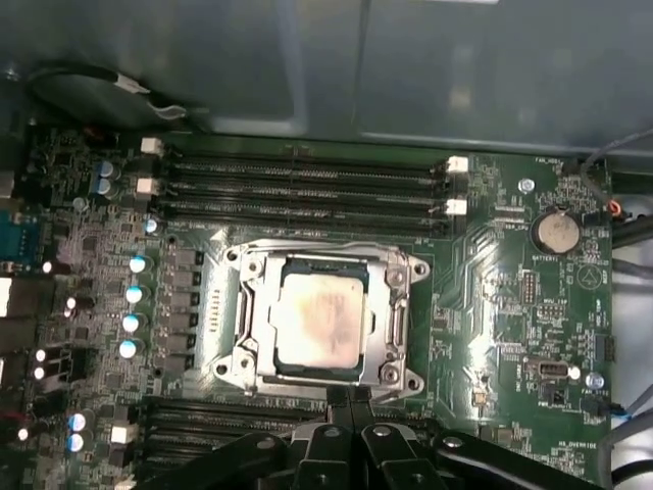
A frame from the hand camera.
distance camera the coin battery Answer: Roughly 7.7 in.
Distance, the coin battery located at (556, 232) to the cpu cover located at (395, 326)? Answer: Roughly 3.6 in.
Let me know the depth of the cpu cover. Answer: Roughly 7.6 in.
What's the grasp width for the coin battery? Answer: Roughly 0.9 in.
